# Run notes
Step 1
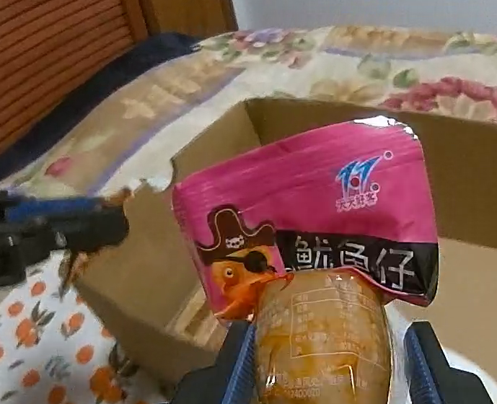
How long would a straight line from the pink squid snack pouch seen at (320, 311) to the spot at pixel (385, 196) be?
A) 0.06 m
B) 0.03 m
B
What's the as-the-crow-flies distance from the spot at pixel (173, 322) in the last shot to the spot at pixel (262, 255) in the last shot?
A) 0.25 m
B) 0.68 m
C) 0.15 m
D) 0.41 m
A
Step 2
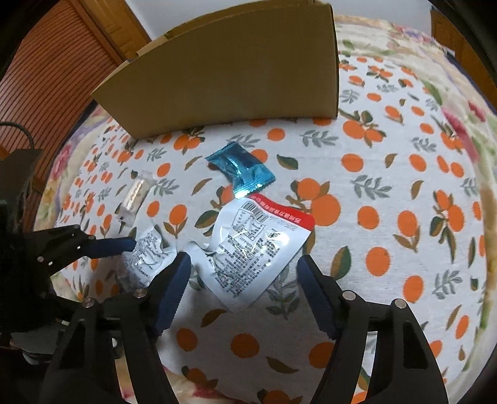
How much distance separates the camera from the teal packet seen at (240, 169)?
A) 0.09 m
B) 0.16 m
B
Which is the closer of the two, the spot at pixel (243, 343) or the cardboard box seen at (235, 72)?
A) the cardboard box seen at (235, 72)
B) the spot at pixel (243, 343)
B
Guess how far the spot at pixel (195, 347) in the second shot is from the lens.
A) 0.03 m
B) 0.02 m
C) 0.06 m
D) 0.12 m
D
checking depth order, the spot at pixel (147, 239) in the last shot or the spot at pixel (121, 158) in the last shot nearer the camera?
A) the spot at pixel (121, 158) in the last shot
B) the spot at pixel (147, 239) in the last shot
B
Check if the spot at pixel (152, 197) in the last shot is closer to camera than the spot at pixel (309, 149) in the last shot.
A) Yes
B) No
B
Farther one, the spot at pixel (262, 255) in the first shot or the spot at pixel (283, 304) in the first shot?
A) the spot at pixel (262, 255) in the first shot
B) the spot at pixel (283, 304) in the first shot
A
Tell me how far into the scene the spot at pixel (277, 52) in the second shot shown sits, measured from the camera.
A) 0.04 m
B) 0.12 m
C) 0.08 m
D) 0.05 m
B
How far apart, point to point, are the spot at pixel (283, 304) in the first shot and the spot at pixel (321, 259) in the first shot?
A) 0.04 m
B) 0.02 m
B
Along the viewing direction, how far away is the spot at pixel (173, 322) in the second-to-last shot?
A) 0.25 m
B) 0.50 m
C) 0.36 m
C
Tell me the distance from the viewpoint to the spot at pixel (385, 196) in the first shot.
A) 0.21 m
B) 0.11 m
B
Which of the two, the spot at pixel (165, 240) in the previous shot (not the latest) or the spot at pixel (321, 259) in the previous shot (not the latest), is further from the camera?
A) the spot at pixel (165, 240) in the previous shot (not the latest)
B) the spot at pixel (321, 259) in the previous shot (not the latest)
A
